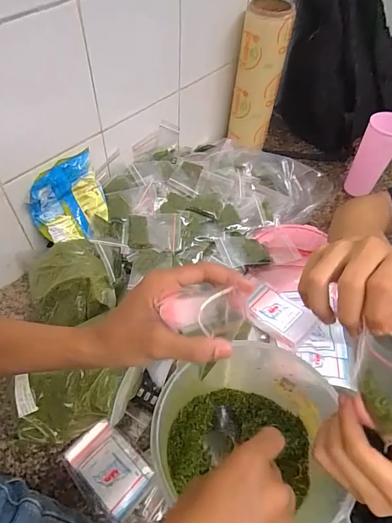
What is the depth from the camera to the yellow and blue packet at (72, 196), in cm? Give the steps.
Edge pixels: (60, 160), (87, 238)
Actual size across the line of sight ≈ 14.8 cm
Apparent size = √((87 − 60)² + (238 − 160)²) = 83 px
Focal length ≈ 360 px
Distance from the camera = focal length × actual size ÷ apparent size = 360 × 14.8 ÷ 83 = 64.2 cm
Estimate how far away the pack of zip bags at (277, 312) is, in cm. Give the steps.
Edge pixels: (250, 295), (310, 333)
Actual size across the line of sight ≈ 12.3 cm
Apparent size = √((310 − 250)² + (333 − 295)²) = 71 px
Distance from the camera = focal length × actual size ÷ apparent size = 360 × 12.3 ÷ 71 = 62.4 cm
